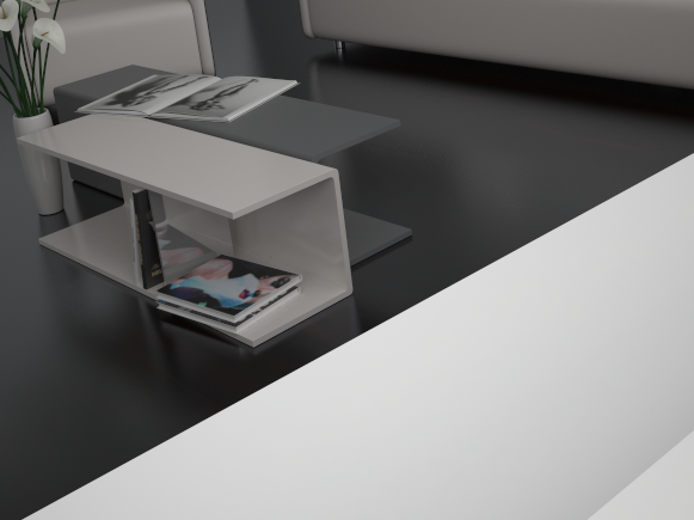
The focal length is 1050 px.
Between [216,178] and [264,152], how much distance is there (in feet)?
0.58

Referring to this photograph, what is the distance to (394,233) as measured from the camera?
2.72 metres

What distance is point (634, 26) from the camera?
3.41m

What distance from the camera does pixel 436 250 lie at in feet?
8.66

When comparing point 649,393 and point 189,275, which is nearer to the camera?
point 649,393

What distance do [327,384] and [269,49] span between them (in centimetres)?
446

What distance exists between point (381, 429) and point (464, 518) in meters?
0.06

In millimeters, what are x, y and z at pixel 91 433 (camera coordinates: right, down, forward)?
(-489, 326, 2083)

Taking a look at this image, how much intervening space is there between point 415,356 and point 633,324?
102mm

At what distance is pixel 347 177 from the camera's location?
10.4 ft

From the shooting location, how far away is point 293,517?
399mm

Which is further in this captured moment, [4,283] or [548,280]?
[4,283]

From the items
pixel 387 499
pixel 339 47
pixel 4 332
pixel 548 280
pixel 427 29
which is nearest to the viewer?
pixel 387 499

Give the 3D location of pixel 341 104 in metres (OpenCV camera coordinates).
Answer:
(-0.02, -0.58, 3.87)

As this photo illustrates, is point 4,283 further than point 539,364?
Yes

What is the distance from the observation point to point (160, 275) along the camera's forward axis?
2.60m

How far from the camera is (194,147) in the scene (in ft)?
8.50

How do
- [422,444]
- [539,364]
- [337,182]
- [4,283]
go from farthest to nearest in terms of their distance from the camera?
[4,283] > [337,182] > [539,364] > [422,444]

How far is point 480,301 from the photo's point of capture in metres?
0.53

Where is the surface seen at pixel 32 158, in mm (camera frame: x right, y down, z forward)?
(-920, -298, 3079)

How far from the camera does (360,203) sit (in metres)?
2.97

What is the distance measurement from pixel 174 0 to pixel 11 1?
1506 millimetres

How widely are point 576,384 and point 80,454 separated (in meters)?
1.70
